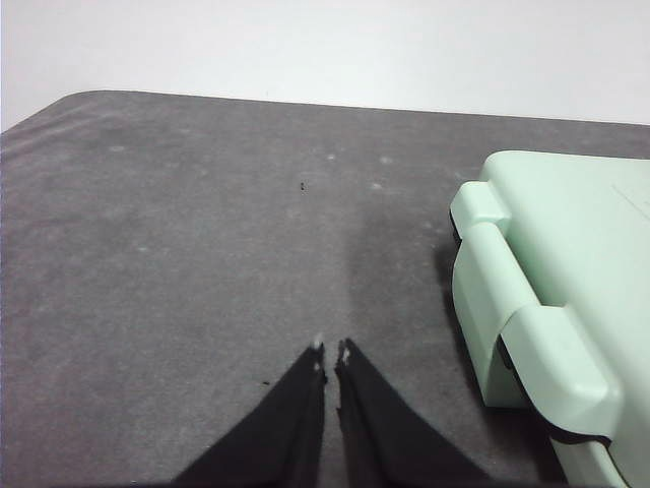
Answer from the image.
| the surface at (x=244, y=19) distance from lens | 0.636 m |
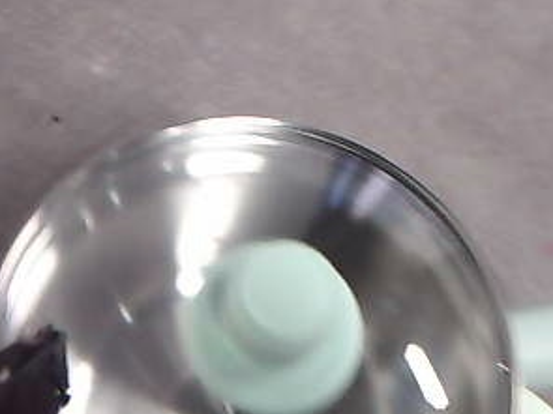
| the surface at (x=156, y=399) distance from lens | 0.255 m |
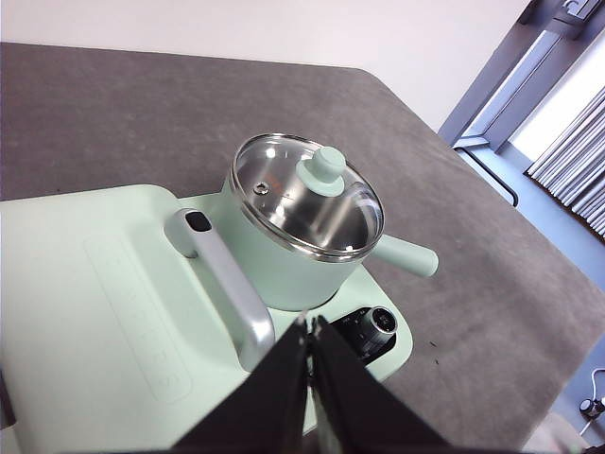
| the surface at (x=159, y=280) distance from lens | 0.337 m |
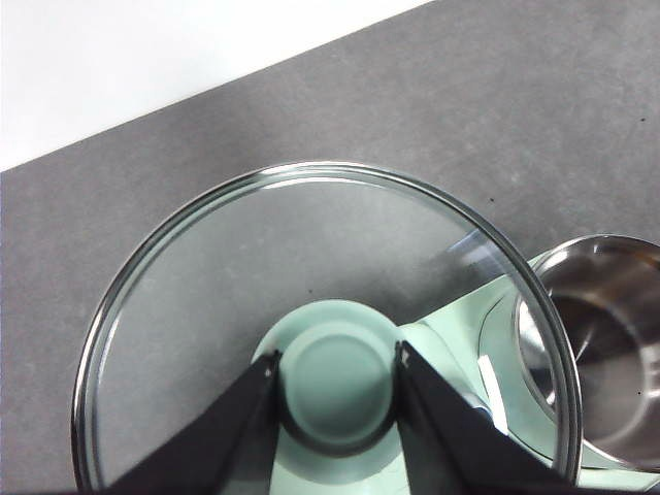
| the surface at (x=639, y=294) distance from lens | 0.382 m |
